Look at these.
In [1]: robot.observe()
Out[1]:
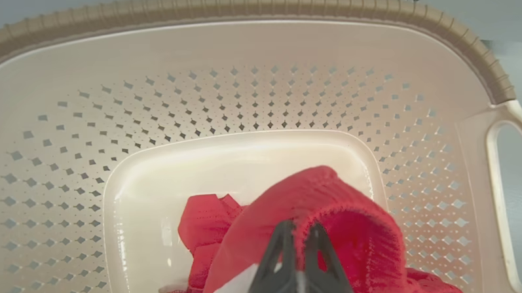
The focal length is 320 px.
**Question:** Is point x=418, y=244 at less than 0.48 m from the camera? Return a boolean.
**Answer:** true

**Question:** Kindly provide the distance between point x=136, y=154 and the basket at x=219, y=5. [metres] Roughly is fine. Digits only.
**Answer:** 0.16

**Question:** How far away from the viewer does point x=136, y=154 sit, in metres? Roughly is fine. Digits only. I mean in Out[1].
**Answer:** 0.27

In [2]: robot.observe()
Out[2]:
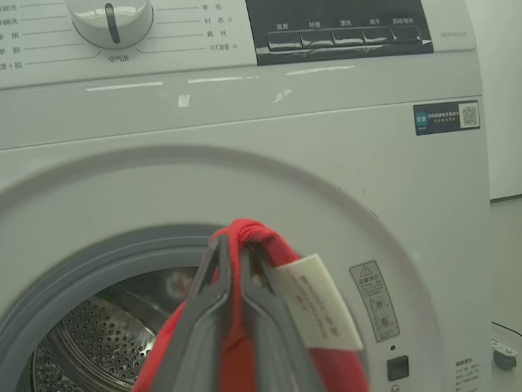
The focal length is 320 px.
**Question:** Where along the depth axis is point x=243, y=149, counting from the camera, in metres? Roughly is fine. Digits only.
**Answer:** 0.23

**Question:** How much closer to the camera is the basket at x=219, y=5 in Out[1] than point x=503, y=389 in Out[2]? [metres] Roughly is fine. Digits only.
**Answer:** 0.74

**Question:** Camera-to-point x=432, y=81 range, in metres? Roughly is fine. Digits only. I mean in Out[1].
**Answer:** 0.18

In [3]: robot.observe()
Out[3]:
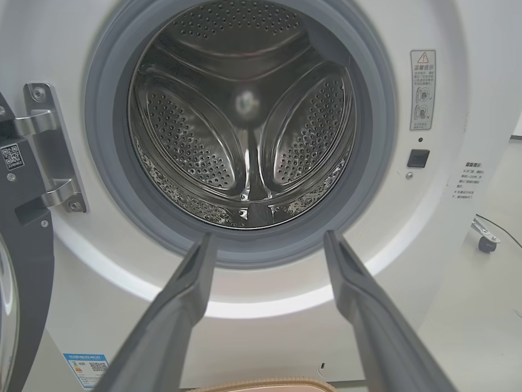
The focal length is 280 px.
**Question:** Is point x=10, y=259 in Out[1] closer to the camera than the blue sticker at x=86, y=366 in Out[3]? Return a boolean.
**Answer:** true

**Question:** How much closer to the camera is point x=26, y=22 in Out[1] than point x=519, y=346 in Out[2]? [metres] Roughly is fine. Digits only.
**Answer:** 0.92

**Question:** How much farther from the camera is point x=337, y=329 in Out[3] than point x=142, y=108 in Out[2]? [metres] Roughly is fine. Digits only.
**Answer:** 0.20

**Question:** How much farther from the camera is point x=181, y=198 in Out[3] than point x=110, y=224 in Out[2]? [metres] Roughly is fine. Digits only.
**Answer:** 0.19

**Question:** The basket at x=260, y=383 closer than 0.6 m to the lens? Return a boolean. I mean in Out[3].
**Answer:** true

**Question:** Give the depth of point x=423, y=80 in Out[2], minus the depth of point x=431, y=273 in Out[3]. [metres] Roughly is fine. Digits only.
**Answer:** -0.10

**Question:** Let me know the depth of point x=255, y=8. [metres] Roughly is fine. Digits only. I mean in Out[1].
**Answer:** 0.15

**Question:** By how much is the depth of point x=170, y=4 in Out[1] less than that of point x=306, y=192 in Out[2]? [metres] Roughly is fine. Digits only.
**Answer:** 0.11

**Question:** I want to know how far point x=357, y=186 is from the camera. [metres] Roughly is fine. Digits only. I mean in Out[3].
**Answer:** 0.32

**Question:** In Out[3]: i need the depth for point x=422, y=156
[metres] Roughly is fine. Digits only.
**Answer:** 0.31

